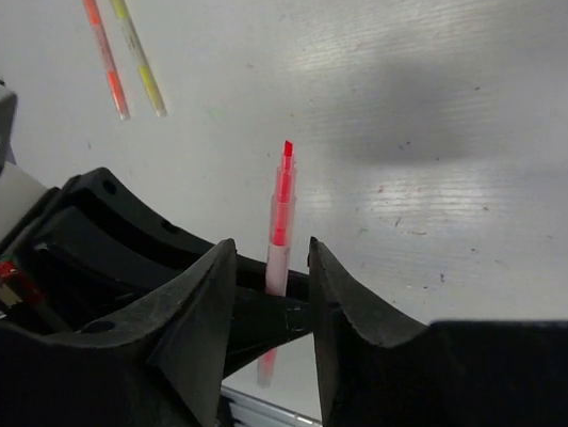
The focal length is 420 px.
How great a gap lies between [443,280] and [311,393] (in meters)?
0.203

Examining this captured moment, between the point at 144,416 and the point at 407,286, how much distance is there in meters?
0.292

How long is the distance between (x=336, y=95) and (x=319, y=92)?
15 mm

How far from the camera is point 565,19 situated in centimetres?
21.9

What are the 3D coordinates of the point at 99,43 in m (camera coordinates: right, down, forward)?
(-0.197, -0.182, 0.440)

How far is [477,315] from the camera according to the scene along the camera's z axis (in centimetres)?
30.3

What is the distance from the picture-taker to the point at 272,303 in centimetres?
18.3

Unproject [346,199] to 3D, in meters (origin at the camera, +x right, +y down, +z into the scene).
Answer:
(0.050, -0.012, 0.334)

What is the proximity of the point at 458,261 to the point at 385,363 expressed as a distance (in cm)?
28.2

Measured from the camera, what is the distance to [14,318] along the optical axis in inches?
5.94

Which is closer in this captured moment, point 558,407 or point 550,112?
point 558,407

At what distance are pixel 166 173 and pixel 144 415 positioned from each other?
411 millimetres

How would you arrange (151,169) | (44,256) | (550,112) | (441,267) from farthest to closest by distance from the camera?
(151,169), (441,267), (550,112), (44,256)

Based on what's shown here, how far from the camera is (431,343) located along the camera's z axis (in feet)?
0.112

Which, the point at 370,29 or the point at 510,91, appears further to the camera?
the point at 370,29

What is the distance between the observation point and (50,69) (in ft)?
1.690

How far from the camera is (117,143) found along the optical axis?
0.485 metres

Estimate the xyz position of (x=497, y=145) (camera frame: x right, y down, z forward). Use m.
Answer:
(0.133, -0.042, 0.259)

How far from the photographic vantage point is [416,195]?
30.0 centimetres

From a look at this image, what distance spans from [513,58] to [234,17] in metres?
0.212

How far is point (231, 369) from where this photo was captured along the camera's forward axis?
0.625ft

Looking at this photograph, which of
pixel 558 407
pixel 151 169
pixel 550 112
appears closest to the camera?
pixel 558 407

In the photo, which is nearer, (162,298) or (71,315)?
(162,298)
